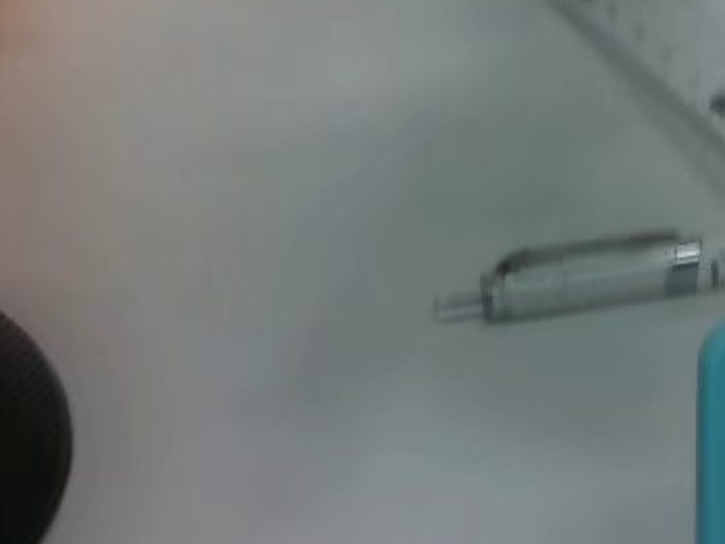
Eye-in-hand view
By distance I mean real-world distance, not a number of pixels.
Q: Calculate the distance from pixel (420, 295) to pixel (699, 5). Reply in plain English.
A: I get 10.8 cm.
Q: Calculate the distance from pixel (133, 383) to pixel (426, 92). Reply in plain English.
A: I get 10.3 cm.
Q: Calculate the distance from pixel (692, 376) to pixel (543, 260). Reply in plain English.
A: I get 4.4 cm.
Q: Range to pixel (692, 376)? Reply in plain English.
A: Maybe 29.0 cm.
